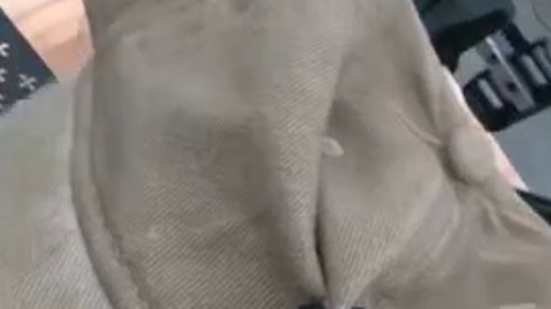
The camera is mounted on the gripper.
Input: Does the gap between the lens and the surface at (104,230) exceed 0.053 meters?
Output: Yes.
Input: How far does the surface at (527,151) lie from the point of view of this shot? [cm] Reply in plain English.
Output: From the lens, the surface at (527,151) is about 256.5 centimeters away.
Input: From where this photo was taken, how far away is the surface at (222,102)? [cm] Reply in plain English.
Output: From where the picture was taken, the surface at (222,102) is about 13.4 centimeters away.
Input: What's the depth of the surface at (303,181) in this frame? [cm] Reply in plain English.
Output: Along the camera's viewing axis, the surface at (303,181) is 12.1 centimeters out.
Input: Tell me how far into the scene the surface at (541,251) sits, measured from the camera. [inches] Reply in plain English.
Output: In camera coordinates, the surface at (541,251) has a depth of 5.6 inches.
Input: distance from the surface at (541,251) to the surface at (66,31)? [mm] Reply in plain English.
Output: The estimated distance from the surface at (66,31) to the surface at (541,251) is 375 millimeters.
